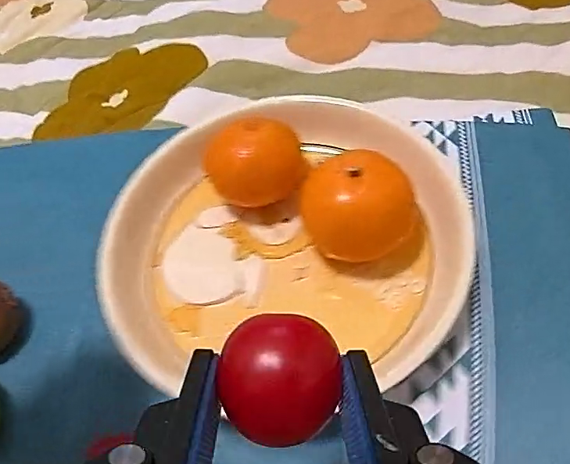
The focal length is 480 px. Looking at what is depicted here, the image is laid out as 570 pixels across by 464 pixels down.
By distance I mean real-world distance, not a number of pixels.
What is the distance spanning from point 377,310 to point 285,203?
88mm

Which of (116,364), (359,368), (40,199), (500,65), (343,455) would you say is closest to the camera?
(359,368)

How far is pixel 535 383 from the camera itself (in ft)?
0.683

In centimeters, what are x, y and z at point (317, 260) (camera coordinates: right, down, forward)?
(1.8, 1.6, 26.4)

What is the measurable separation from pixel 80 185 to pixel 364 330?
9.21 inches

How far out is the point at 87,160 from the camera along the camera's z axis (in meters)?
0.352

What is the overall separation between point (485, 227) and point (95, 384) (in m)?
0.240

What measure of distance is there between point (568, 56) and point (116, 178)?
0.615m

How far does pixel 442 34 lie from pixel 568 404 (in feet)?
2.005

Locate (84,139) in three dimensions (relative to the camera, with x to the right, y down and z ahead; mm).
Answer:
(-166, -77, 368)

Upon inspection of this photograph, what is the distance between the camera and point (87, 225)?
12.33 inches

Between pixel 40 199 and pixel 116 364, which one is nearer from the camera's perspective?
pixel 116 364

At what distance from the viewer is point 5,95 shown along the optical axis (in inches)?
30.91

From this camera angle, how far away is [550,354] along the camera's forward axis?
213 millimetres

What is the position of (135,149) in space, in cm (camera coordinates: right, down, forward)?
(-11.3, -6.3, 34.8)

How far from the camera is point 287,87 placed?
0.648m

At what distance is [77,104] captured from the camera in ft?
2.339

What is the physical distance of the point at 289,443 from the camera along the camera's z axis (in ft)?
0.355

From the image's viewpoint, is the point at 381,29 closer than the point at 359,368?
No

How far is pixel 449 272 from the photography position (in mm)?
229

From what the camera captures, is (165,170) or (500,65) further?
(500,65)

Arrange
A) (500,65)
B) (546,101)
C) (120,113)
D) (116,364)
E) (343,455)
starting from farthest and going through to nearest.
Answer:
(120,113) > (500,65) > (546,101) > (116,364) > (343,455)

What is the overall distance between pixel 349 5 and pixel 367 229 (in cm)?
62.8
